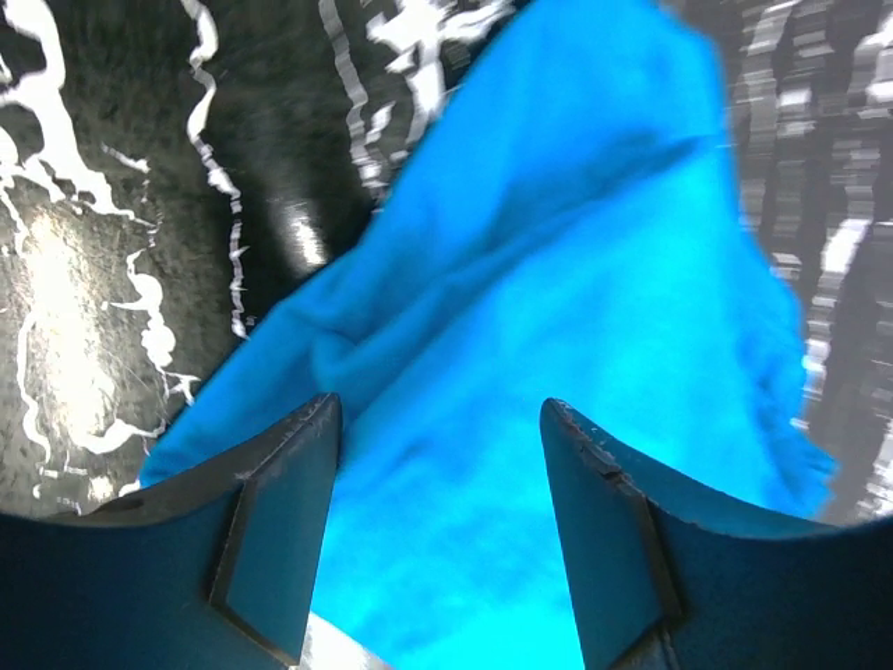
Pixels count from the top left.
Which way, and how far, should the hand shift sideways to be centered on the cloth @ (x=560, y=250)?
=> 3.7cm right
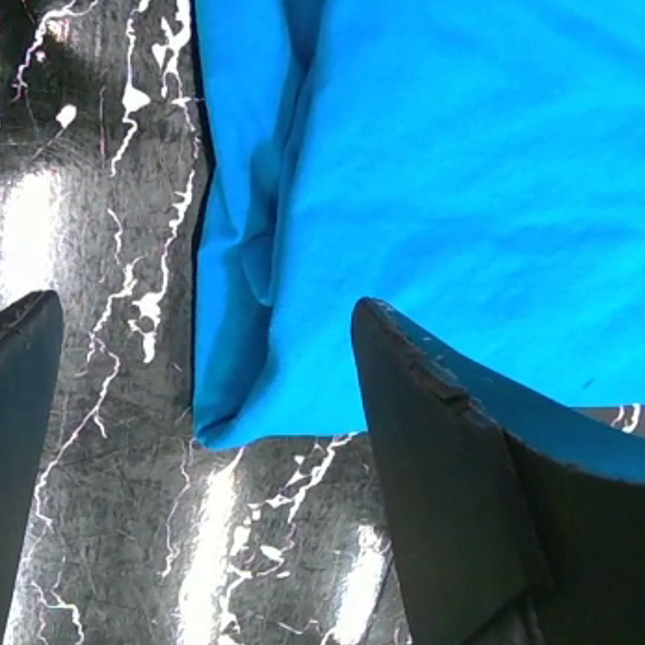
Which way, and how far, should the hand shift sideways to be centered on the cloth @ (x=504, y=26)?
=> 9.0cm right
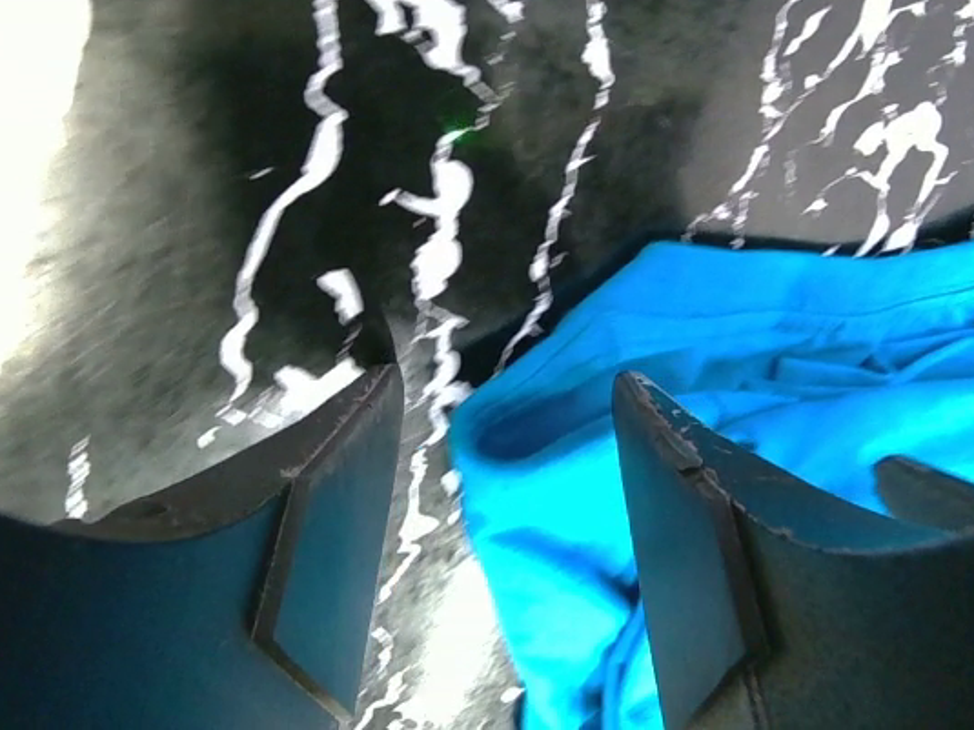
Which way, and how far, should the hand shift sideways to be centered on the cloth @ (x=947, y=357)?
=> 12.5cm right
